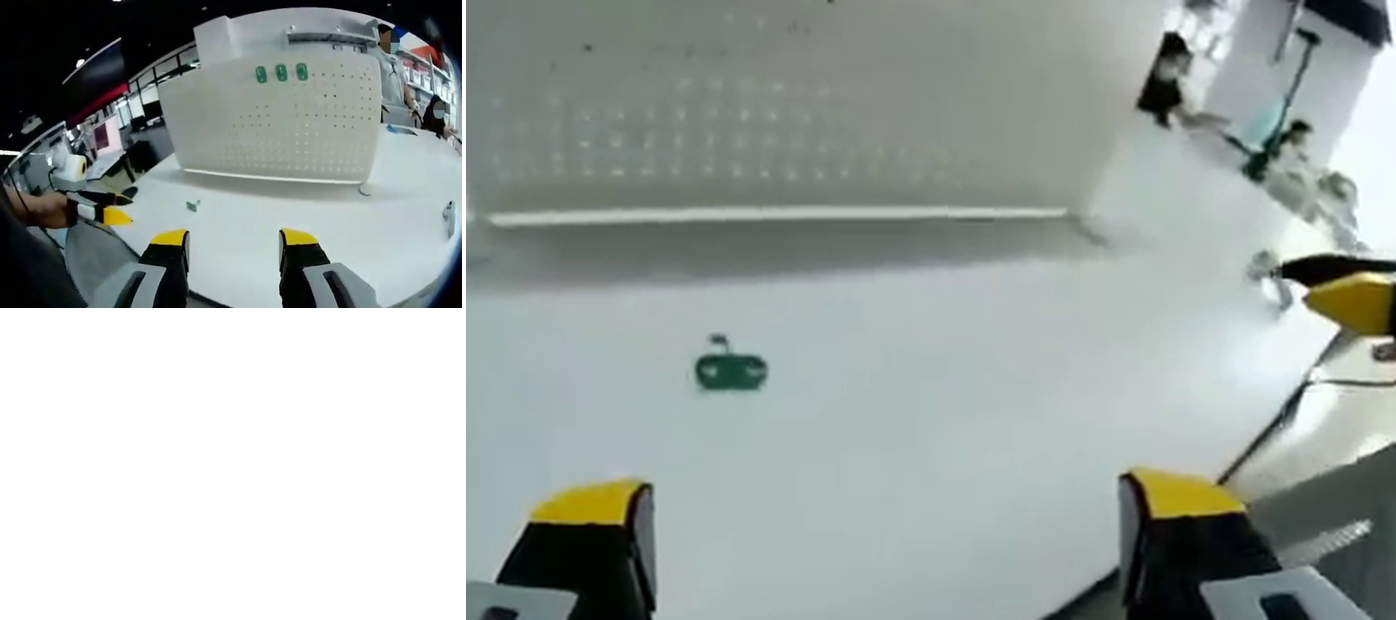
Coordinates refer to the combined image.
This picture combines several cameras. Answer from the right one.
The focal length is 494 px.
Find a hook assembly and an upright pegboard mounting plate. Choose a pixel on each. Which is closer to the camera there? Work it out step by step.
Hook assembly: pixel (732, 371), depth ≈ 27.8 cm
Upright pegboard mounting plate: pixel (758, 13), depth ≈ 33.0 cm
Compare the depths: 27.8 < 33.0
Closer: hook assembly
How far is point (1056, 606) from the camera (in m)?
0.21
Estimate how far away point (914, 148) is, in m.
0.47
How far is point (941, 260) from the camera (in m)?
0.46
